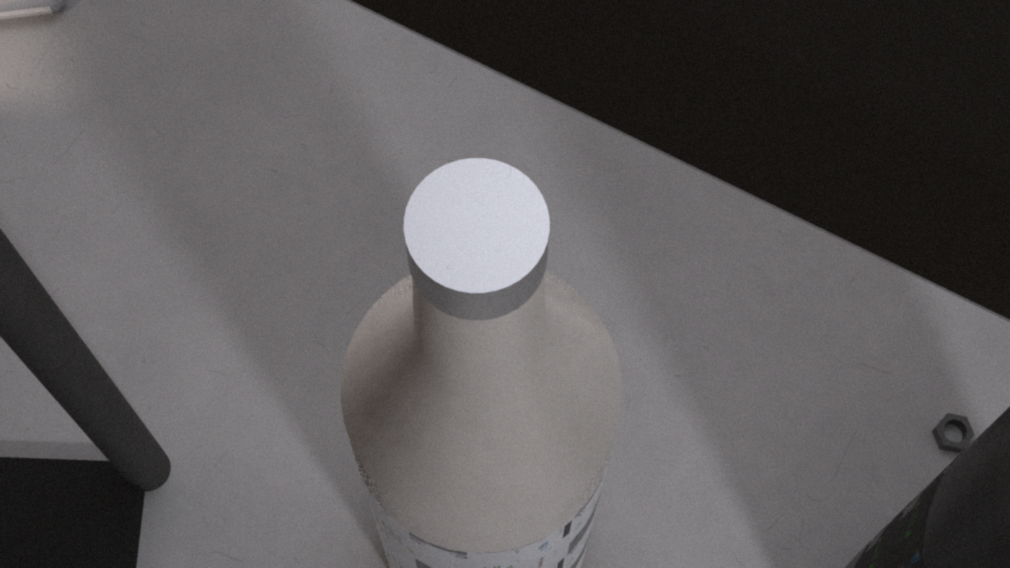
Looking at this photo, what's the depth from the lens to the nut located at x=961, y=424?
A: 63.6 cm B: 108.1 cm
A: 63.6 cm
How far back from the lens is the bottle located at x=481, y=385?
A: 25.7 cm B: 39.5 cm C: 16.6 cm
B: 39.5 cm
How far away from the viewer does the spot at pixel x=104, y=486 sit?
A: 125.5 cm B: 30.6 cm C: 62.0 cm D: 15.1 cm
C: 62.0 cm
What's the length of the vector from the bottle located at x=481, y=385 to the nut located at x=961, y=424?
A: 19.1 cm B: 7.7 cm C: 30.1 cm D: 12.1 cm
C: 30.1 cm
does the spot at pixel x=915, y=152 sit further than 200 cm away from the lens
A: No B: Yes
A: No
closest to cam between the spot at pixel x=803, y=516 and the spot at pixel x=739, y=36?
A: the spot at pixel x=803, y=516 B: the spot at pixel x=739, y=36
A: the spot at pixel x=803, y=516
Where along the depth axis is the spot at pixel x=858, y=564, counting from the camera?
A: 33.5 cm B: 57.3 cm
B: 57.3 cm
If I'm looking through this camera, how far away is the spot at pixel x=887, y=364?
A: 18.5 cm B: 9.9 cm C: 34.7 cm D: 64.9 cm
D: 64.9 cm
